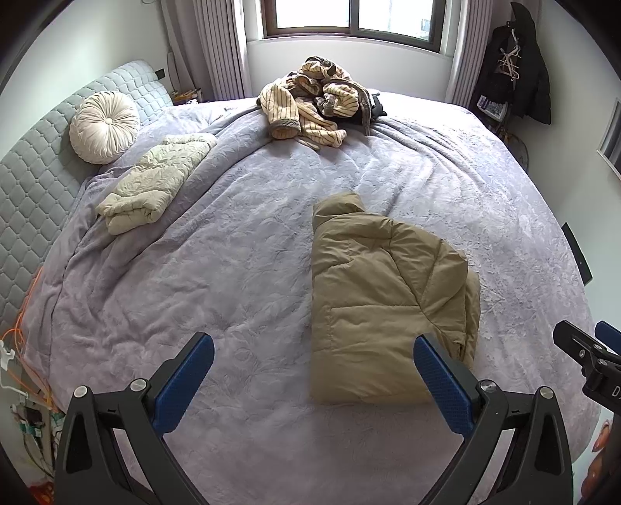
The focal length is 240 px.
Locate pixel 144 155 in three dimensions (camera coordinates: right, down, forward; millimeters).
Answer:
(-682, -450, 745)

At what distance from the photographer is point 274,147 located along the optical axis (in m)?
0.85

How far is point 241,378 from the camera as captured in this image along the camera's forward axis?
0.41 m

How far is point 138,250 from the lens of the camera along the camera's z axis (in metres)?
0.57

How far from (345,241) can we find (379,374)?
0.23 m

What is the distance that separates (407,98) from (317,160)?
100.8cm

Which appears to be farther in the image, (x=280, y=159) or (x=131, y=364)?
(x=280, y=159)

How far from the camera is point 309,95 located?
88.2 centimetres

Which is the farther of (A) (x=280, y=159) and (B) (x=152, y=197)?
(A) (x=280, y=159)

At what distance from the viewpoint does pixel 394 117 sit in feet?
3.24

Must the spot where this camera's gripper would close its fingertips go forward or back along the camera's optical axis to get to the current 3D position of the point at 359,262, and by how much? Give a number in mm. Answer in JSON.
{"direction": "forward", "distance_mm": 254}

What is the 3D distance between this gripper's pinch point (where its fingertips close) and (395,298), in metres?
0.25

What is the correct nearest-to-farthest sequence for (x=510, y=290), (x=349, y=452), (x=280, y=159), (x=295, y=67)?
(x=349, y=452)
(x=510, y=290)
(x=280, y=159)
(x=295, y=67)

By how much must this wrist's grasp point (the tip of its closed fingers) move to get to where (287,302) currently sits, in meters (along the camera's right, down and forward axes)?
(-0.047, 0.041, 0.360)

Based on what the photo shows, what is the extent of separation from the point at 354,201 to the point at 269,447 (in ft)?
1.63

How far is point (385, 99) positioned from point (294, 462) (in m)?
1.66

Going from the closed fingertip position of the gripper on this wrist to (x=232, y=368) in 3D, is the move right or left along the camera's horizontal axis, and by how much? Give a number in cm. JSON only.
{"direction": "left", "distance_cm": 14.9}

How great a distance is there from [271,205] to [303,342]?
1.298 ft

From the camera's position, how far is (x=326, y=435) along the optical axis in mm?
338

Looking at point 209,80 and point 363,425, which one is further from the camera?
point 209,80

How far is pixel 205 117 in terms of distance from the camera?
3.755ft

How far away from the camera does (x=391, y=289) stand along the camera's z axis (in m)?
0.35

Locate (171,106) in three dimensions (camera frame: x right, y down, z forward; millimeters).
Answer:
(-964, -1097, 1199)

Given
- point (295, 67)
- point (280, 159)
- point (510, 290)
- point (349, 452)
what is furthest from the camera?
point (295, 67)

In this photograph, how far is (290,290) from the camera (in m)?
0.50

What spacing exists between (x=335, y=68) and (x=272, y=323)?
1.05 m

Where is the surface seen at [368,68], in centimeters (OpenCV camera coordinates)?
(44.8, -151.2, 137.0)
